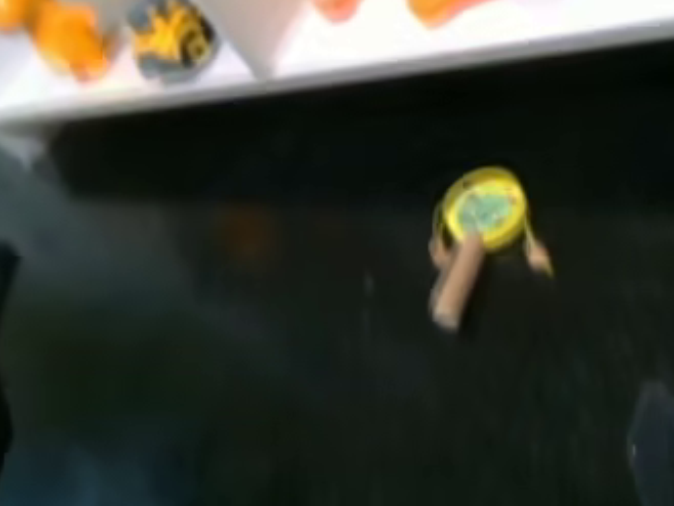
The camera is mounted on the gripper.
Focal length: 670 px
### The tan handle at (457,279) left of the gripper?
No.

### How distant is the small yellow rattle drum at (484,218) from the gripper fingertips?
About 315 millimetres.

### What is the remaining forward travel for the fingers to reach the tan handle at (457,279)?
About 233 millimetres.

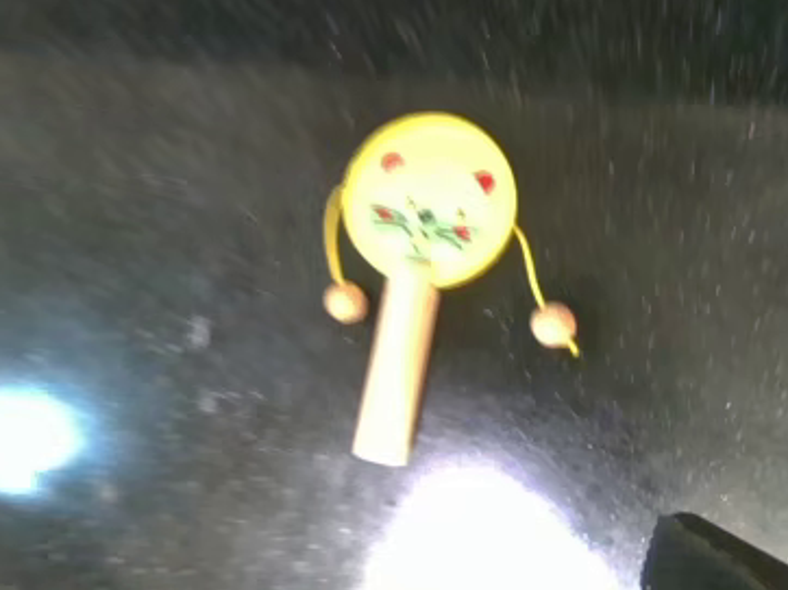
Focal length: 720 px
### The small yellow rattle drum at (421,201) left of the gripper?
No.

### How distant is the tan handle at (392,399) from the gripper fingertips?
About 95 millimetres.

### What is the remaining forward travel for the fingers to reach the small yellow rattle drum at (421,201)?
About 110 millimetres.

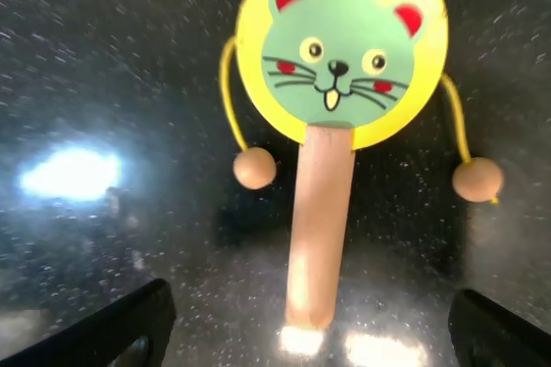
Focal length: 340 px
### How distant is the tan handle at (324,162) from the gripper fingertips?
About 42 millimetres.

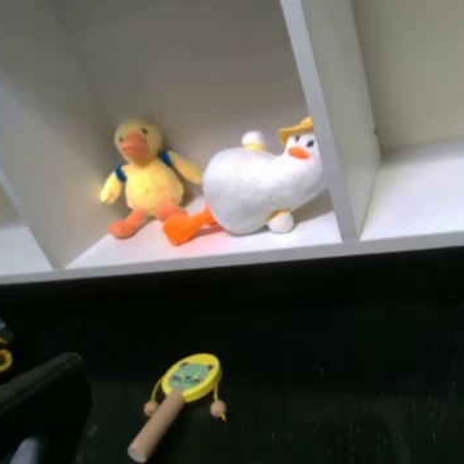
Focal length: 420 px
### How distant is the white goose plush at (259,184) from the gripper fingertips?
About 262 millimetres.

